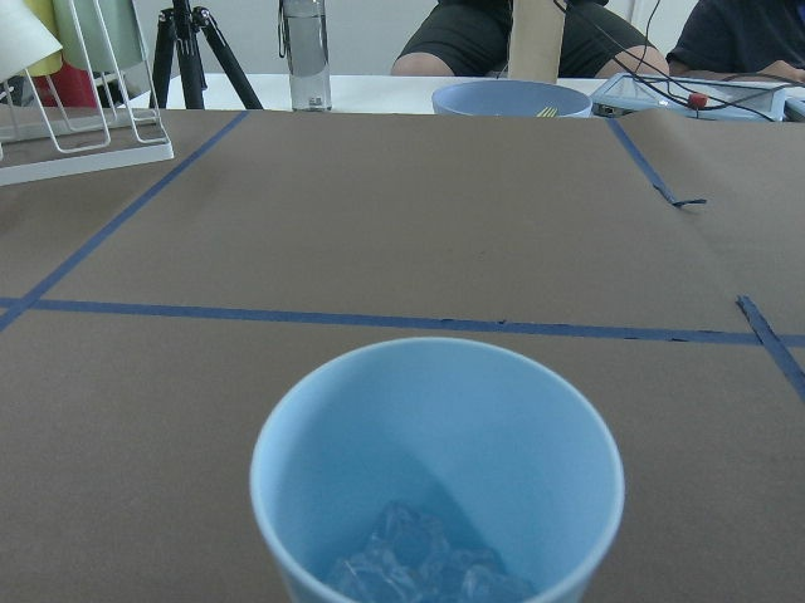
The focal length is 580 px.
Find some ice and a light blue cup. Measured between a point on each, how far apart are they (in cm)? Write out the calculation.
Ice: at (406, 564), depth ~ 15.9 cm
Light blue cup: at (459, 427), depth ~ 16.2 cm
Gap in the image plane ~ 3.9 cm
Depth gap = 16.2 - 15.9 = 0.3 cm
Total distance = sqrt(gap in the image plane**2 + depth gap**2) = sqrt(3.9**2 + 0.3**2) = 3.9 cm
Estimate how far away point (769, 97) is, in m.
0.969
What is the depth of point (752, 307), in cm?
32.8
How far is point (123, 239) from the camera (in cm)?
40.0
